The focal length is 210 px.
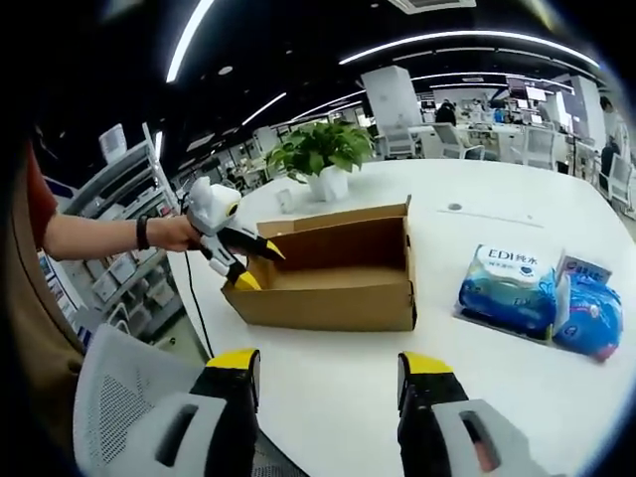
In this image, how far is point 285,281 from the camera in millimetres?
424

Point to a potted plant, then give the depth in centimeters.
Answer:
(324, 160), 64.7 centimeters

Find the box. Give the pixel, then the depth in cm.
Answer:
(328,278), 39.0 cm

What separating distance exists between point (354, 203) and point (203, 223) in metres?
0.506

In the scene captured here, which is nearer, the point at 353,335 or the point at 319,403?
the point at 319,403

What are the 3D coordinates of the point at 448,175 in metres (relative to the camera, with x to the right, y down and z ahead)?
(0.456, -0.310, 0.666)

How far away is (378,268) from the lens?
370 millimetres

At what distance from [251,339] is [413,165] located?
3.211 feet

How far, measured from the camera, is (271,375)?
0.827 ft

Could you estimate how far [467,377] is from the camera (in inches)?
6.55

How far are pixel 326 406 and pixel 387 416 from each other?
0.231 feet

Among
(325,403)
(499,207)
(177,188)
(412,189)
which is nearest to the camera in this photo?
(325,403)

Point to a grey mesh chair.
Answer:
(119, 397)

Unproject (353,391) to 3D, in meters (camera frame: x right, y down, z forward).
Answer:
(0.028, 0.155, 0.206)

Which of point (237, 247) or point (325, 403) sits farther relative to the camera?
point (237, 247)

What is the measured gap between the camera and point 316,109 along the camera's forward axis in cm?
476.9

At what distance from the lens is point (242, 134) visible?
4809mm

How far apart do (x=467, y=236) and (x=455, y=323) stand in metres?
0.217

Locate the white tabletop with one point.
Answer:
(517, 397)

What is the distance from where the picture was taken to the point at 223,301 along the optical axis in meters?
0.439

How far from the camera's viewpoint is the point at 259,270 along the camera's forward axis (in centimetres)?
40.3
